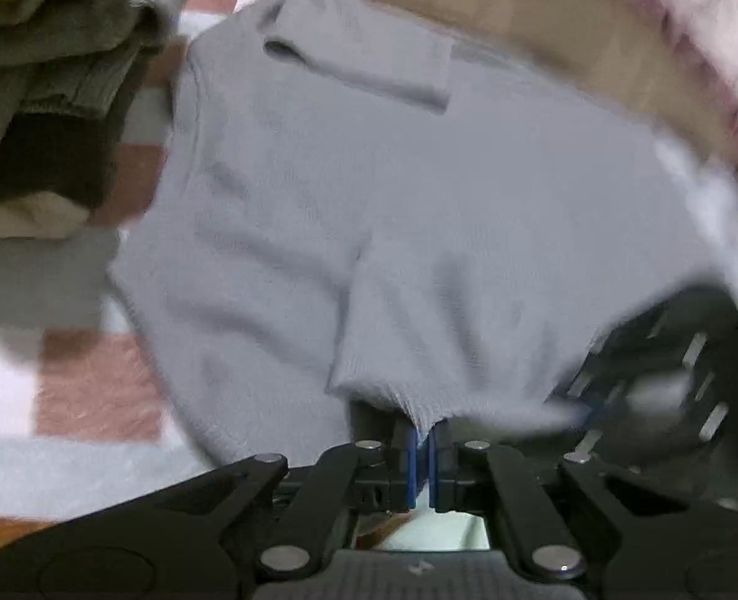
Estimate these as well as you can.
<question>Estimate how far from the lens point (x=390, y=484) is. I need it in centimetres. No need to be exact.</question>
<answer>Depth: 10 cm.</answer>
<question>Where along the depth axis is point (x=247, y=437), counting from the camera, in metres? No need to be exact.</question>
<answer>Close to 0.19 m.</answer>
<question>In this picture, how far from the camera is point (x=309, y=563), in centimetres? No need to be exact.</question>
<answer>I'd estimate 6 cm.</answer>
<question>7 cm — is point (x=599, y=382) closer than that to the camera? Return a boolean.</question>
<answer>False</answer>
